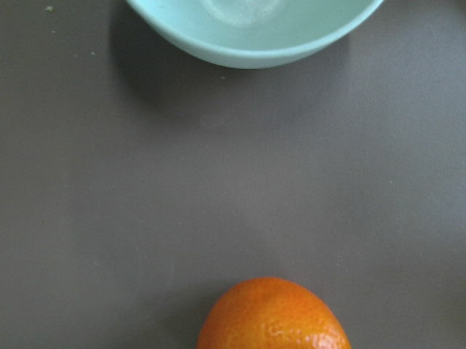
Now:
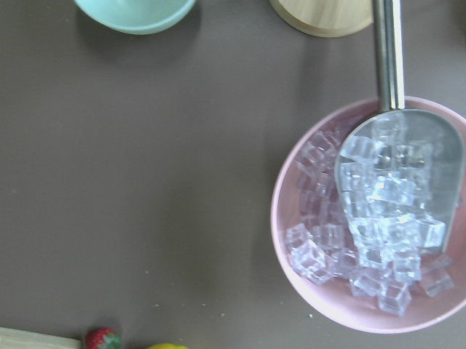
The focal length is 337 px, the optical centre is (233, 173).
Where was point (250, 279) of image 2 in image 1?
out of view
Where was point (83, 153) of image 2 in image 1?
[151, 316]
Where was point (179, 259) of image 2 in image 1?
out of view
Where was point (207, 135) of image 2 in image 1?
[392, 252]
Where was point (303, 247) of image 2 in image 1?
out of view
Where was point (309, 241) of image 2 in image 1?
out of view
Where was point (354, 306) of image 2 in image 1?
out of view
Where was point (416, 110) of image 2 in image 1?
out of view
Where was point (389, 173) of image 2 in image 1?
out of view
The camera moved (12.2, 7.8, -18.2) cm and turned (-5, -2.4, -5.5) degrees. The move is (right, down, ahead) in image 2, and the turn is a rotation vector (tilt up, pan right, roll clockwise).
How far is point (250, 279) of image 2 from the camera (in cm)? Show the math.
In image 1: out of view, so can't triangulate
Depth ≈ 37.4 cm
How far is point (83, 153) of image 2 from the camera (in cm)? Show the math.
In image 1: (151, 316)
Lens distortion: small
With the camera's turn undone = (151, 316) rotated by (5, 2.4, 5.5) degrees = (157, 274)
Disparity in y = 274 - 153 = 121 px
Pixels from centre = 274 - 173 = 101 px
Depth = (focal length · move down - pixels from centre · move ahead) / disparity = (337 · 7.8 - 101 · (-18.2)) / 121 = (2628.6 - (-1838.2)) / 121 = 4466.8 / 121 = 36.9 cm
